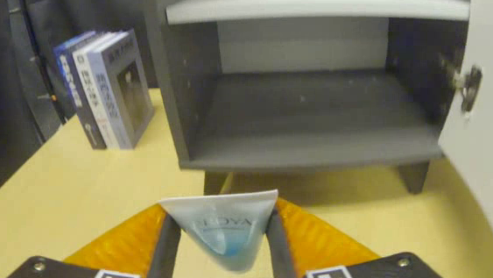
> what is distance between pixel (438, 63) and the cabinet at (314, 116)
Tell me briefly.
Best guess: 21.1 centimetres.
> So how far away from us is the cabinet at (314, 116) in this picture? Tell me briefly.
That's 42.1 centimetres.
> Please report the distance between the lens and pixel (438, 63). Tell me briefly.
The depth is 33.0 centimetres.
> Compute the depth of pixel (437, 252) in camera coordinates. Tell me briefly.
32.6 centimetres or so.
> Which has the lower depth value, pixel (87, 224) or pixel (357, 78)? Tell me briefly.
That would be pixel (87, 224).
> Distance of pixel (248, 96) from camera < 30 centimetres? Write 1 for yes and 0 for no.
0
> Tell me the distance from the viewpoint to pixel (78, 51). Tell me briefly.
44.8 centimetres from the camera.
